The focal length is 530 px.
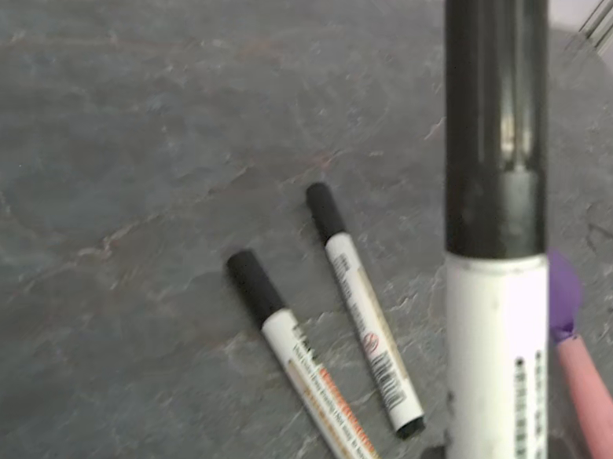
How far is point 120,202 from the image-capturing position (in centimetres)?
28.8

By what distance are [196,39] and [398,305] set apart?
0.671 feet

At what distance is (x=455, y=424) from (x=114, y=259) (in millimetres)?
230

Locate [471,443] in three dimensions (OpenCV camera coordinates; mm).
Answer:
(19, 23, 61)

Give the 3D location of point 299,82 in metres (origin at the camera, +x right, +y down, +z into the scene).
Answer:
(-0.003, -0.094, 0.378)

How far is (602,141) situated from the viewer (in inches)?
19.25

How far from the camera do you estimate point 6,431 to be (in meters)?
0.23

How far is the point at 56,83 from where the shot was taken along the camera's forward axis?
31.7cm

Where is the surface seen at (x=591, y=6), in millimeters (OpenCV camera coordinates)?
(388, -292, 646)

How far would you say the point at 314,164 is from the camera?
13.39 inches

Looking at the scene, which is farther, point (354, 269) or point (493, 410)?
point (354, 269)

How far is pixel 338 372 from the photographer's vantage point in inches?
10.63

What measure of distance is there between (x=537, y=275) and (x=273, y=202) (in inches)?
10.30

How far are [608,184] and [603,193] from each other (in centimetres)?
2.0

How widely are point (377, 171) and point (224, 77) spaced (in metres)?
0.11

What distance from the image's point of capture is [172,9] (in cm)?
37.6

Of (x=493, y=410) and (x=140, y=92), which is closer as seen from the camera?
(x=493, y=410)

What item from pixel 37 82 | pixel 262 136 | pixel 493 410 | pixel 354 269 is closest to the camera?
pixel 493 410

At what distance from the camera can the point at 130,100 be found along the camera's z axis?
12.77 inches

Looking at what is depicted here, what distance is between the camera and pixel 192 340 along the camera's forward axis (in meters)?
0.26

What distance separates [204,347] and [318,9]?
0.915 feet

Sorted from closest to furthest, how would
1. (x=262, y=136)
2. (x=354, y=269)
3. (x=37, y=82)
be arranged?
(x=354, y=269), (x=37, y=82), (x=262, y=136)

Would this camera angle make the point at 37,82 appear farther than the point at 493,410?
Yes
